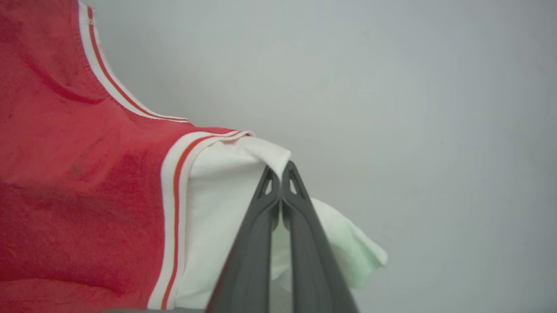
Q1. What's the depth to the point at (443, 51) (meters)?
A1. 0.255

